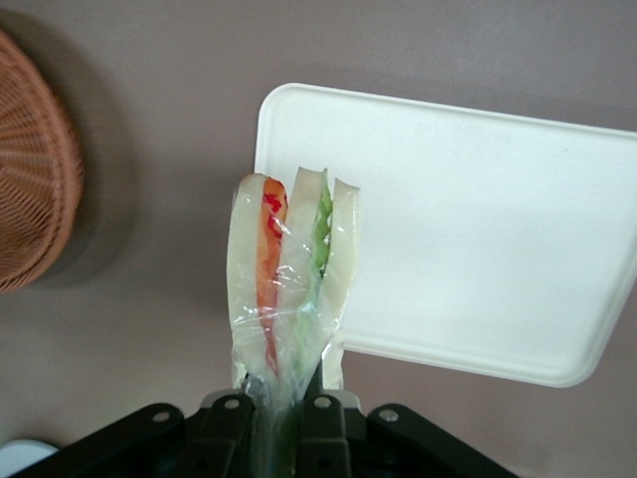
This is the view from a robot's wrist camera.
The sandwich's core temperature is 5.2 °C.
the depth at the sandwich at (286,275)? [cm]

14.1

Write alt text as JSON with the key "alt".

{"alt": "A gripper holding a plastic-wrapped sandwich beside a white tray, with a wicker basket at the left edge"}

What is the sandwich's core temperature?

5.2 °C

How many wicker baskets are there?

There is one wicker basket, partly in view.

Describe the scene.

A black gripper holds a sandwich in clear plastic wrap above a grey-brown surface. A white rectangular tray lies to the right, and part of a brown wicker basket shows at the left. A bit of a pale, rounded object is visible in the bottom left corner.

